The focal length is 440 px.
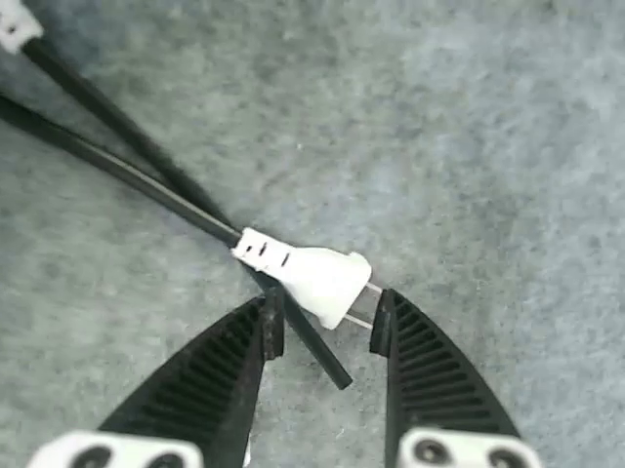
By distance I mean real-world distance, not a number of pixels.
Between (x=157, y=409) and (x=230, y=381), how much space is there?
1.6 cm

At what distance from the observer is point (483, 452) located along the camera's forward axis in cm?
7.3

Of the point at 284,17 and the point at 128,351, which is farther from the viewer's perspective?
the point at 128,351

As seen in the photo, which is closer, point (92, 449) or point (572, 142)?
point (92, 449)

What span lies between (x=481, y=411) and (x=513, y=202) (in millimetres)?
80

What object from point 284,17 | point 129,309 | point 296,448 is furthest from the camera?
point 296,448

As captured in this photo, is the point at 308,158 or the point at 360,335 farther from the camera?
the point at 360,335

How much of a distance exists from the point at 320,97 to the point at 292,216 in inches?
1.39

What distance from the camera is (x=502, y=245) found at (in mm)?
149

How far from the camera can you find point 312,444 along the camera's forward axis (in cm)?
16.4

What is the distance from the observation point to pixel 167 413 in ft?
0.269

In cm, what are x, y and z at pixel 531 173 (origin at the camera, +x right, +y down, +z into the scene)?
(6.7, -2.0, 14.1)

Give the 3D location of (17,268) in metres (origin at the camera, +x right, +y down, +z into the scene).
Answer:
(-0.087, 0.010, 0.125)

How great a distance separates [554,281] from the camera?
0.157m

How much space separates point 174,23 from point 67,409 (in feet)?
0.405

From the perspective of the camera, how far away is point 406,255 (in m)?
0.144

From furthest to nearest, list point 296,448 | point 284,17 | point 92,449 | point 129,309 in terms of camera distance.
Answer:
point 296,448 → point 129,309 → point 284,17 → point 92,449

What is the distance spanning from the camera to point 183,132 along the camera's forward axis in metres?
0.120

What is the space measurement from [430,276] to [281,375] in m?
0.061

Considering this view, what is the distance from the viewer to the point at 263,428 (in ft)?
0.519

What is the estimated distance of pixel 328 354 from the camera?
0.148 meters

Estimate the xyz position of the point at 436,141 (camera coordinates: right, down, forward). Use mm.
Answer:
(34, -28, 132)

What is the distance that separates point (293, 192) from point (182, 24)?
52 mm
